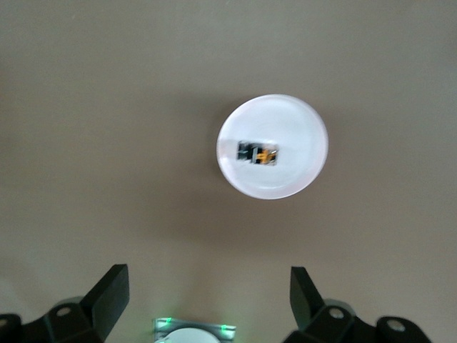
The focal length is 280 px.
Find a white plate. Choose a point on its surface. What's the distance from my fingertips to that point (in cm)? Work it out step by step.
Where the fingertips would meet: pixel (212, 273), depth ~ 16.4 cm
White plate: pixel (280, 121), depth ~ 46.1 cm
Forward = object depth - fingertip depth = 46.1 - 16.4 = 29.7 cm
Right of the fingertips ~ 9.4 cm
Down from the fingertips ~ -14.6 cm
Total distance = sqrt(forward**2 + right**2 + down**2) = sqrt(29.7**2 + 9.4**2 + (-14.6)**2) = 34.4 cm
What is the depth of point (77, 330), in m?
0.095
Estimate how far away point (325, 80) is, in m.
0.440
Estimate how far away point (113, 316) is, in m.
0.130
